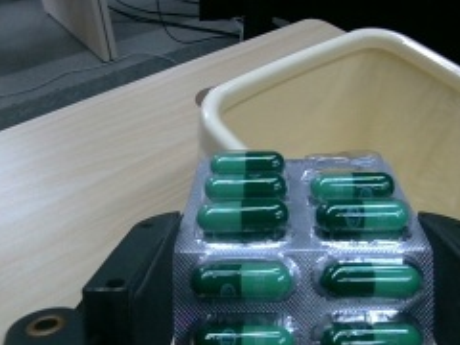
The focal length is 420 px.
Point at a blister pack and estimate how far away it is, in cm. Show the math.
Position in the image: (303, 255)
Edge pixels: (175, 294), (432, 294)
Size in the image = 432 - 175 = 257 px
Real size ~ 5.3 cm
Distance = focal length * real size / size in the image = 420 * 5.3 / 257 = 8.7 cm
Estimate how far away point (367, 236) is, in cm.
8.8
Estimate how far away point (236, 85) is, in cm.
21.2
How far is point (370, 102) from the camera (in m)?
0.290
